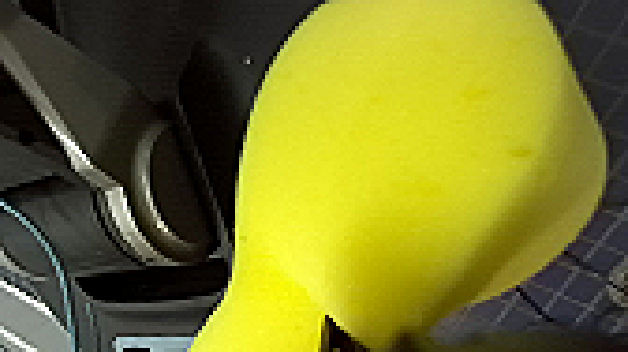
Q: What depth does the camera see the point at <226, 159> at? Roughly is fine.
A: 27cm
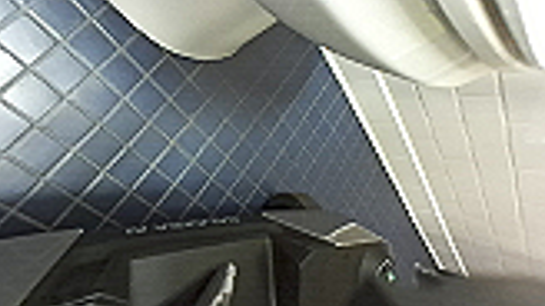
Q: What depth does the camera see the point at <423, 108> at? Roughly is fine.
A: 74cm
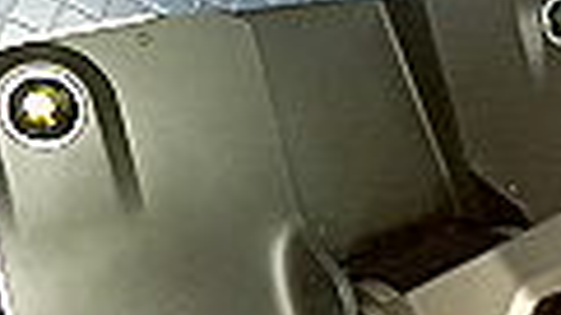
Q: What depth does the camera see the point at <535, 238> at? Roughly is fine.
A: 22cm
